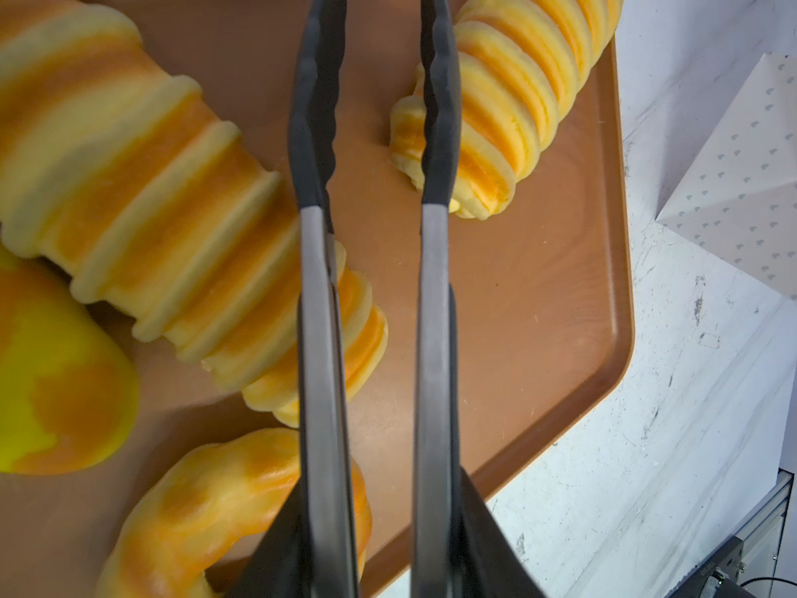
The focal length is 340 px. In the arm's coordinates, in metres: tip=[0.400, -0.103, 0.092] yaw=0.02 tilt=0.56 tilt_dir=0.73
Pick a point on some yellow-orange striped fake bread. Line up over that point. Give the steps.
Yellow-orange striped fake bread: at (70, 144)
Spot straight below the gripper: (382, 489)
Offset right in the picture ~ -0.067 m
Offset up in the picture ~ 0.085 m
Picture right, in the arm's axes = (cos(yaw), sin(yaw)) = (cos(0.02), sin(0.02)) = (1.000, 0.020)
Picture up, in the arm's axes = (-sin(yaw), cos(yaw)) = (-0.020, 1.000)
Move = offset right * picture right + offset up * picture up = -0.067 * (1.000, 0.020) + 0.085 * (-0.020, 1.000) = (-0.069, 0.084) m
Goal = tip + move = (0.400, -0.103) + (-0.069, 0.084) = (0.331, -0.019) m
Distance to move = sqrt((-0.069)**2 + 0.084**2) = 0.109 m
Lined up before the move (within 0.02 m)? 0.109 >= 0.02, so no
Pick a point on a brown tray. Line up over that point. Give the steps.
Brown tray: at (17, 536)
Spot straight below the gripper: (382, 489)
Offset right in the picture ~ -0.104 m
Offset up in the picture ~ -0.028 m
Picture right, in the arm's axes = (cos(yaw), sin(yaw)) = (cos(0.02), sin(0.02)) = (1.000, 0.020)
Picture up, in the arm's axes = (-sin(yaw), cos(yaw)) = (-0.020, 1.000)
Move = offset right * picture right + offset up * picture up = -0.104 * (1.000, 0.020) + (-0.028) * (-0.020, 1.000) = (-0.103, -0.030) m
Goal = tip + move = (0.400, -0.103) + (-0.103, -0.030) = (0.297, -0.133) m
Distance to move = sqrt((-0.103)**2 + (-0.030)**2) = 0.107 m
Lined up before the move (within 0.02 m)? 0.107 >= 0.02, so no
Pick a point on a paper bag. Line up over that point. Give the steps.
Paper bag: at (770, 202)
Spot straight below the gripper: (382, 489)
Offset right in the picture ~ 0.329 m
Offset up in the picture ~ 0.094 m
Picture right, in the arm's axes = (cos(yaw), sin(yaw)) = (cos(0.02), sin(0.02)) = (1.000, 0.020)
Picture up, in the arm's axes = (-sin(yaw), cos(yaw)) = (-0.020, 1.000)
Move = offset right * picture right + offset up * picture up = 0.329 * (1.000, 0.020) + 0.094 * (-0.020, 1.000) = (0.327, 0.101) m
Goal = tip + move = (0.400, -0.103) + (0.327, 0.101) = (0.727, -0.002) m
Distance to move = sqrt(0.327**2 + 0.101**2) = 0.342 m
Lined up before the move (within 0.02 m)? 0.342 >= 0.02, so no
